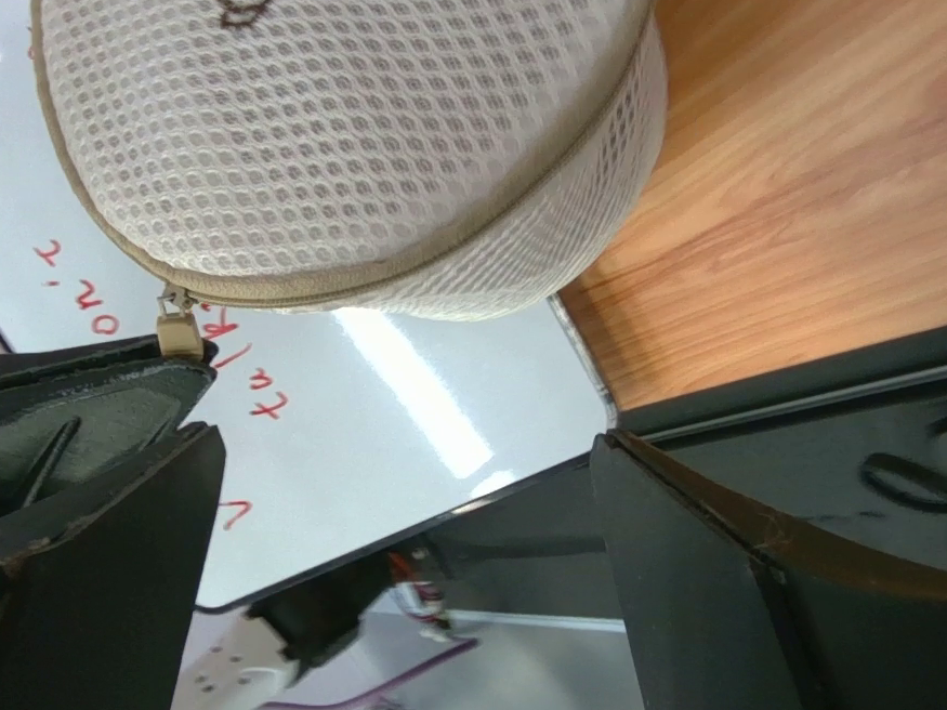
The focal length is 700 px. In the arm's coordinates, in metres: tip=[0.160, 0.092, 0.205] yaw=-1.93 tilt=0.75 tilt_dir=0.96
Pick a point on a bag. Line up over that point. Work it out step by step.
Bag: pixel (357, 131)
Where the gripper would land: (764, 135)
Offset right in the image ≈ -0.032 m
Offset up in the image ≈ 0.050 m
Image right, in the arm's axes = (cos(yaw), sin(yaw)) = (cos(-1.93), sin(-1.93)) = (-0.352, -0.936)
Image up, in the arm's axes = (-sin(yaw), cos(yaw)) = (0.936, -0.352)
Move = offset right * image right + offset up * image up = -0.032 * (-0.352, -0.936) + 0.050 * (0.936, -0.352) = (0.058, 0.012) m
Goal = tip + move = (0.160, 0.092) + (0.058, 0.012) = (0.218, 0.104) m
Length of the move = sqrt(0.058^2 + 0.012^2) = 0.059 m
Lined up already (within 0.02 m)? 0.059 >= 0.02, so no
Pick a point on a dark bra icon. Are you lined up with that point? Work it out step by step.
Dark bra icon: pixel (241, 12)
Where the gripper would land: (764, 135)
Offset right in the image ≈ -0.064 m
Offset up in the image ≈ 0.068 m
Image right, in the arm's axes = (cos(yaw), sin(yaw)) = (cos(-1.93), sin(-1.93)) = (-0.352, -0.936)
Image up, in the arm's axes = (-sin(yaw), cos(yaw)) = (0.936, -0.352)
Move = offset right * image right + offset up * image up = -0.064 * (-0.352, -0.936) + 0.068 * (0.936, -0.352) = (0.086, 0.036) m
Goal = tip + move = (0.160, 0.092) + (0.086, 0.036) = (0.246, 0.128) m
Length of the move = sqrt(0.086^2 + 0.036^2) = 0.093 m
Lined up (within 0.02 m)? 0.093 >= 0.02, so no
